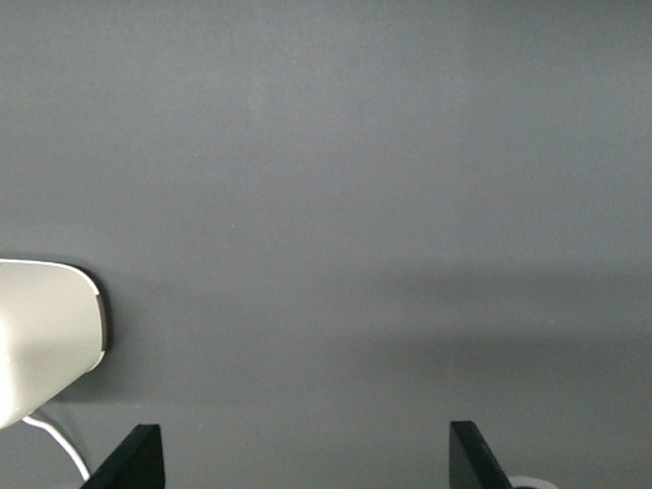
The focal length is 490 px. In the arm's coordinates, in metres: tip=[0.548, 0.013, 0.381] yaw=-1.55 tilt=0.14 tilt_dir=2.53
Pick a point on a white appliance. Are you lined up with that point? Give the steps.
White appliance: at (5, 340)
Spot straight below the gripper: (358, 255)
Gap right in the picture: about -0.300 m
Gap up in the picture: about -0.046 m
Picture right, in the arm's axes = (cos(yaw), sin(yaw)) = (cos(-1.55), sin(-1.55)) = (0.021, -1.000)
Picture up, in the arm's axes = (-sin(yaw), cos(yaw)) = (1.000, 0.021)
Move = gap right * picture right + gap up * picture up = -0.300 * (0.021, -1.000) + (-0.046) * (1.000, 0.021) = (-0.052, 0.299) m
Goal = tip + move = (0.548, 0.013) + (-0.052, 0.299) = (0.496, 0.312) m
Distance to move = sqrt((-0.052)^2 + 0.299^2) = 0.303 m
Lined up (within 0.02 m)? 0.303 >= 0.02, so no
